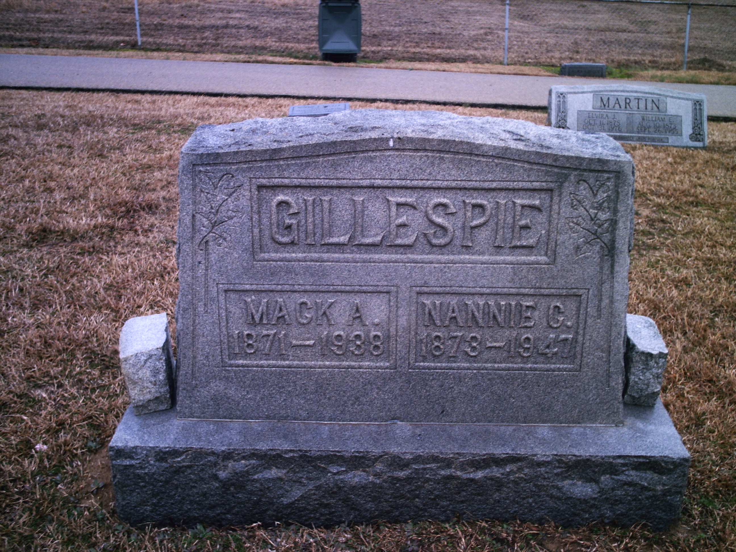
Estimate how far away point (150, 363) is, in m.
2.35
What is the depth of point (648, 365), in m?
2.41
